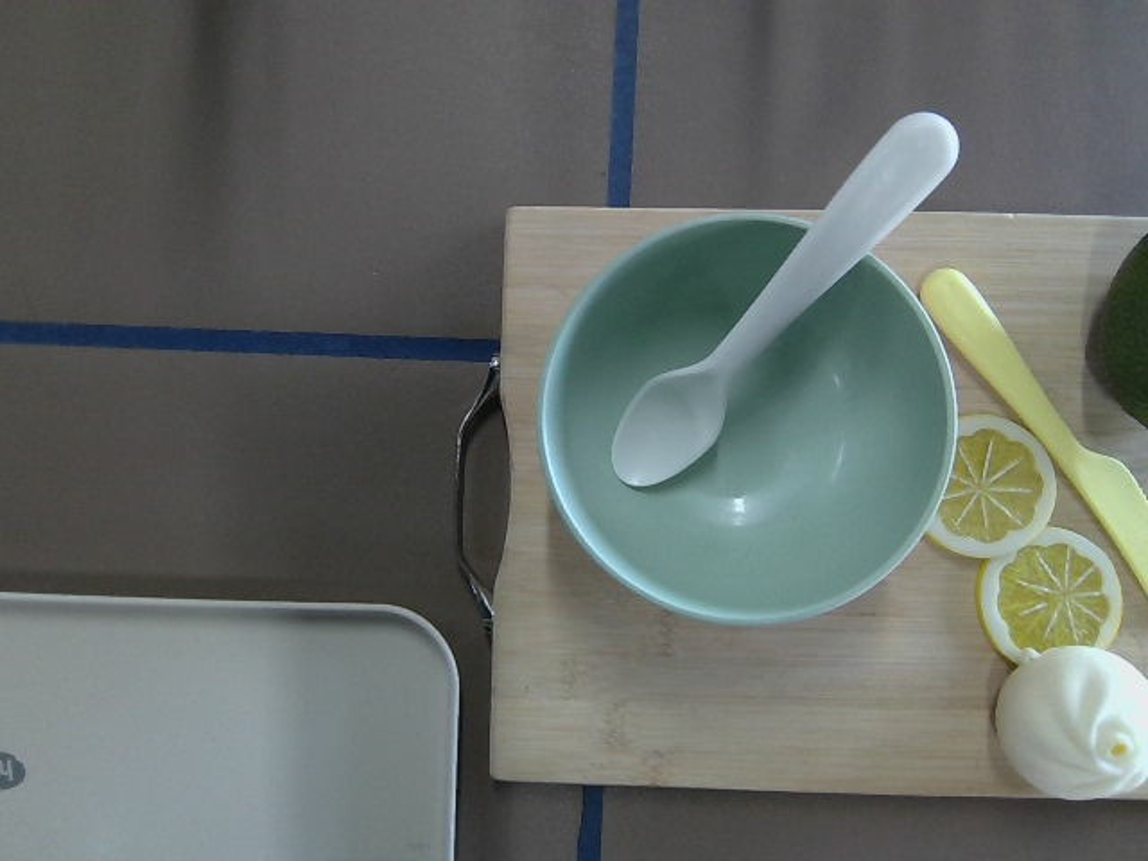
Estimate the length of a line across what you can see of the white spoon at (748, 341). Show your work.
True span ≈ 16.0 cm
Edges: (619, 477), (953, 128)
Span in pixels = sqrt((953 - 619)^2 + (477 - 128)^2) = 483 px
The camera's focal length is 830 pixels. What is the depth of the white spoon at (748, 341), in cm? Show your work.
Distance from the camera = focal length * true span / span in pixels = 830 * 16.0 / 483 = 27.5 cm
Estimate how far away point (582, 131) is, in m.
0.365
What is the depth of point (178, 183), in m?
0.369
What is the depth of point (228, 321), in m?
0.366
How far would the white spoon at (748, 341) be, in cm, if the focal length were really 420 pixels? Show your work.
Distance from the camera = focal length * true span / span in pixels = 420 * 16.0 / 483 = 13.9 cm
